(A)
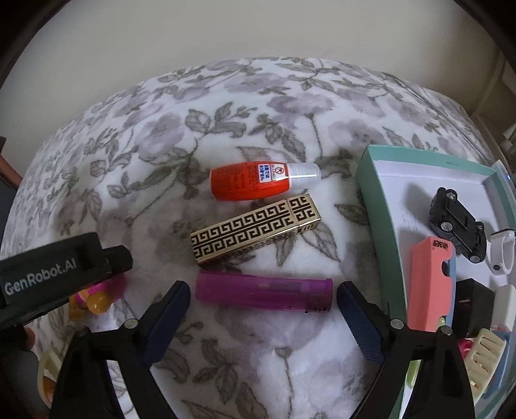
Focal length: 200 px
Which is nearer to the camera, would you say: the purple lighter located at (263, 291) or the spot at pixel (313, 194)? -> The purple lighter located at (263, 291).
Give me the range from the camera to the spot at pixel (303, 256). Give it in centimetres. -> 12.0 cm.
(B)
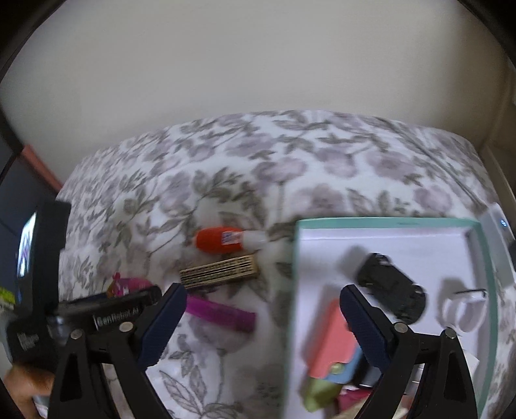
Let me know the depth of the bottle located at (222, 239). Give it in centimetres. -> 19.5 cm.
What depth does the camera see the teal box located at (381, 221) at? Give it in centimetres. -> 16.0 cm.
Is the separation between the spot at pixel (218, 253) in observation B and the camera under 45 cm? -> Yes.
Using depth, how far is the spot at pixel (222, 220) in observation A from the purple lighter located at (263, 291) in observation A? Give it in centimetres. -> 5.7 cm.
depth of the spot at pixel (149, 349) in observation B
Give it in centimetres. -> 5.9 cm.
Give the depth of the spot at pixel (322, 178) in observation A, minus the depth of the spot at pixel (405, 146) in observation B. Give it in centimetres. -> -9.9 cm.
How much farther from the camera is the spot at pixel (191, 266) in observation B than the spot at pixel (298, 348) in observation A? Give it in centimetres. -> 10.5 cm.
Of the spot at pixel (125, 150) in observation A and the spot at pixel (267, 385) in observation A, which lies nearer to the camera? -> The spot at pixel (267, 385) in observation A.
